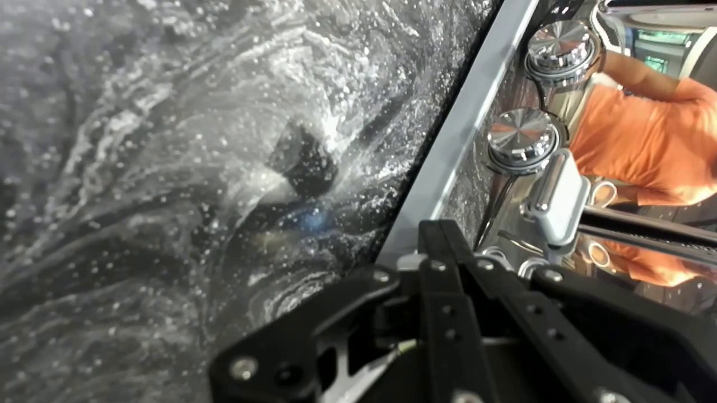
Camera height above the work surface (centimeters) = 12.7
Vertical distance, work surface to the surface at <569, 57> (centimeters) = 6.1
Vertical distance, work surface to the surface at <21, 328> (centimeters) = 0.0
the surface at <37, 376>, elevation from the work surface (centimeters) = 0.0
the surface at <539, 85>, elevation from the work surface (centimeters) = 4.8
